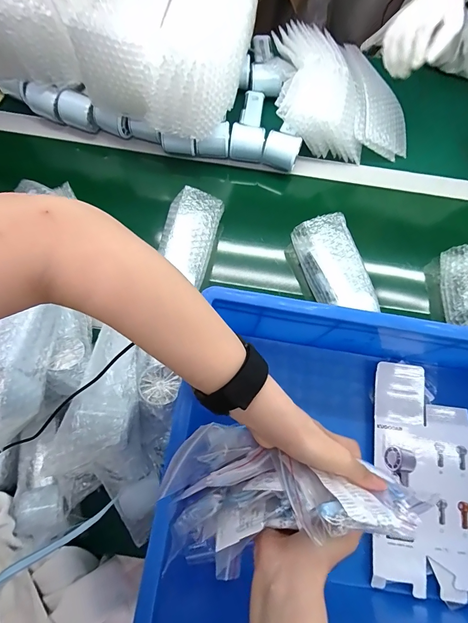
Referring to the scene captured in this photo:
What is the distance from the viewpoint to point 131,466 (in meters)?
0.355

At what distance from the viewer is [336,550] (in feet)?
0.825

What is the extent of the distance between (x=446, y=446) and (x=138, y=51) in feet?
2.299

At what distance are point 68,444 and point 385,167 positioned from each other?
2.229 feet

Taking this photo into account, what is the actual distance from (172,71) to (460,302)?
0.554 meters

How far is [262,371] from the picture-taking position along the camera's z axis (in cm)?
24.8

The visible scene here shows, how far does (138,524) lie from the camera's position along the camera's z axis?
0.404m

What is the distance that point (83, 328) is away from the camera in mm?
455

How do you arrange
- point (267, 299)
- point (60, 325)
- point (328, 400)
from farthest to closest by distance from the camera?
point (328, 400)
point (60, 325)
point (267, 299)

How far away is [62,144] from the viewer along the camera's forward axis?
64.3cm

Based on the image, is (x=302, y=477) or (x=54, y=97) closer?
(x=302, y=477)

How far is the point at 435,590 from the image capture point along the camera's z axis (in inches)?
16.77

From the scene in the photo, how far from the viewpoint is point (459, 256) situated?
53.1cm

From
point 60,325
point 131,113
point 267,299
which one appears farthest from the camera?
point 131,113

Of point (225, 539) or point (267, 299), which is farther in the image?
point (267, 299)

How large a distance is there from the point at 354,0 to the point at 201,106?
4.126 ft

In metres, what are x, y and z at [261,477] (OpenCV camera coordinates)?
(0.024, 0.148, 0.290)

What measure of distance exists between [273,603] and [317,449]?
107mm

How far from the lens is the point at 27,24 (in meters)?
0.476

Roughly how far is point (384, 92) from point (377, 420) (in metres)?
0.592

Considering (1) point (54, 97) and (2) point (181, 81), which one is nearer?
(2) point (181, 81)

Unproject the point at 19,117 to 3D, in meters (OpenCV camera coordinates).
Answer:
(-0.407, -0.368, 0.619)

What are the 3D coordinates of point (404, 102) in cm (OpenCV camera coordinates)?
(35.6, -43.7, 68.4)
